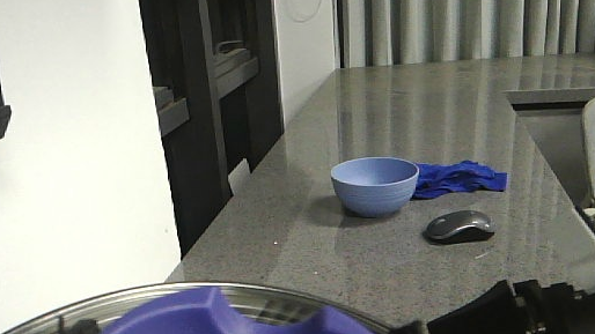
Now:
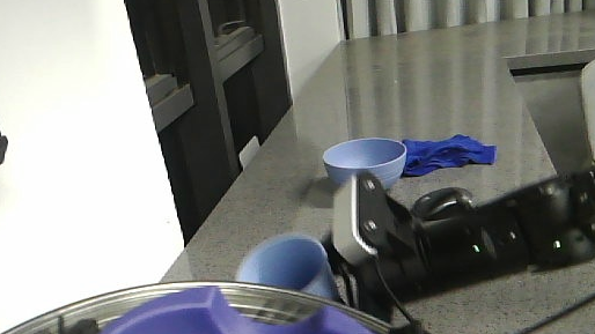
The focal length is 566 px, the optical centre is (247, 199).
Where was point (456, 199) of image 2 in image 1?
[474, 222]
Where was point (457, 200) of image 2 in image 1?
[475, 224]
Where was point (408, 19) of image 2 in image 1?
[403, 51]
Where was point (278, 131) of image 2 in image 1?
[275, 150]
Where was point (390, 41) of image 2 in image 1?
[385, 71]
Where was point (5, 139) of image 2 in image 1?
[8, 109]
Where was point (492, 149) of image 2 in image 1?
[503, 176]
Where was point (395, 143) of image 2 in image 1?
[406, 164]
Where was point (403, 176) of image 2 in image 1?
[413, 198]
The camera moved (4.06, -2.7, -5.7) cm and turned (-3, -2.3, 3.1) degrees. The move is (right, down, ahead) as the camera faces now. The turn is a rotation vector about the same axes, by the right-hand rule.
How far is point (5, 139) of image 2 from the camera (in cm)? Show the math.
Match in image 1: (8, 109)
Lens distortion: small
Corrected for the turn = (8, 109) rotated by (3, 2.3, -3.1) degrees = (27, 92)
Shift in y = 92 − 139 = -47 px
Pixels from centre = 92 − 199 = -107 px
Depth = (focal length × move down − pixels from centre × move ahead) ÷ shift = (566 × (-2.7) − (-107) × (-5.7)) ÷ (-47) = (-1528.2 − 609.9) ÷ (-47) = -2138.1 ÷ (-47) = 45.5 cm
